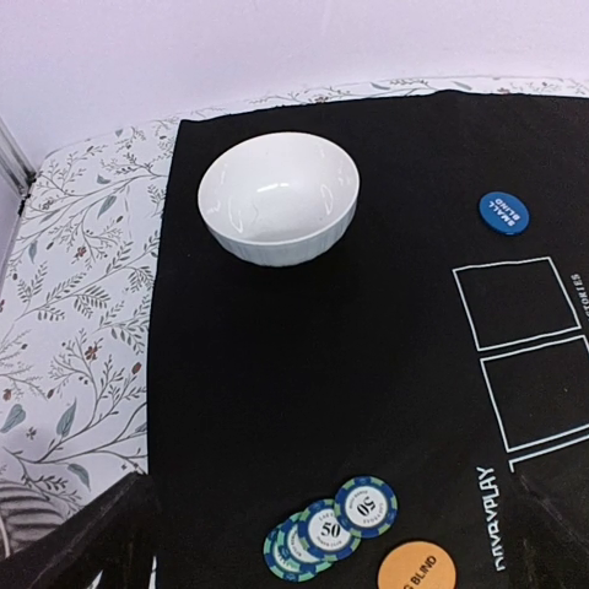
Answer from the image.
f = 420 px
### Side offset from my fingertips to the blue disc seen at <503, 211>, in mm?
161 mm to the right

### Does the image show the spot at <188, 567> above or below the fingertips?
Below

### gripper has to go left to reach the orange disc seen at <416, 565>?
No

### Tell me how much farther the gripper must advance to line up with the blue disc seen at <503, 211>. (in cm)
28.8 cm

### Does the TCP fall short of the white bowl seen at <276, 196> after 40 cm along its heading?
No

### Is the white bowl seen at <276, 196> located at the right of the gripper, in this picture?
No

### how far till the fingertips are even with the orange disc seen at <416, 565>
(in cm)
5.9 cm

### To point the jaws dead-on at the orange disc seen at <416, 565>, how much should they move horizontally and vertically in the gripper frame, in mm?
55 mm to the right, then 158 mm down

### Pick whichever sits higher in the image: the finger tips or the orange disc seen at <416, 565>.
The finger tips

